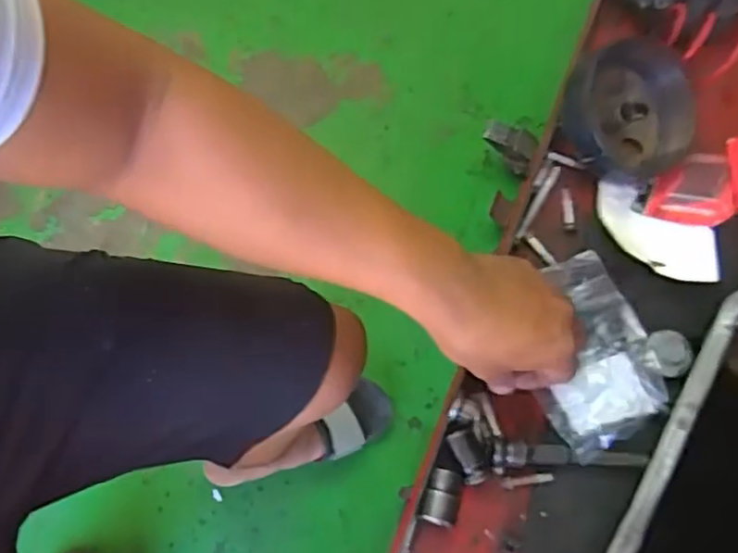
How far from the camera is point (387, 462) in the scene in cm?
98.4

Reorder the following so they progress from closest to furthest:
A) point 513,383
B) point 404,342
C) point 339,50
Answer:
point 513,383, point 404,342, point 339,50

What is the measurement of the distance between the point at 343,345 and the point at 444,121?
0.808m

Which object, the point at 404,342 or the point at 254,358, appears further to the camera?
the point at 404,342

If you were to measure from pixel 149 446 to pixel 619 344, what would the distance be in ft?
1.262

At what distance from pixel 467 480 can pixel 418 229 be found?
20.0 cm

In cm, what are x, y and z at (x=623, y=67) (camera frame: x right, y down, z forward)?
(20.8, -17.5, 61.0)

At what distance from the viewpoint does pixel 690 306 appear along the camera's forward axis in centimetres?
56.6

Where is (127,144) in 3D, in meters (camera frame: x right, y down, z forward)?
(-0.131, -0.071, 0.333)

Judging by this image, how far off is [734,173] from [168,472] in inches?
30.19

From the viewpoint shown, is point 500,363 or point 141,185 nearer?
point 141,185

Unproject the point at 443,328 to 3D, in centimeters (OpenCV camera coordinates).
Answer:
(4.5, 3.6, 43.5)

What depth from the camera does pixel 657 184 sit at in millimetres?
617

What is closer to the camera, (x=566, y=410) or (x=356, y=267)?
(x=356, y=267)

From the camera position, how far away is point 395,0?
1344mm

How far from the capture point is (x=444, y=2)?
135.6cm

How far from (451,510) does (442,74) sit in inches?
38.16

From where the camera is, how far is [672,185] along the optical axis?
2.010ft

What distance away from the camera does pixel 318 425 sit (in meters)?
0.902

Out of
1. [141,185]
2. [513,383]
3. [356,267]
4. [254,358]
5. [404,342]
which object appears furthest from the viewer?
[404,342]

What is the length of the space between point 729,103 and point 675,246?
17.8 cm

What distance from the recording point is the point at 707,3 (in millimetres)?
646

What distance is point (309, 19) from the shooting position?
130.6 cm
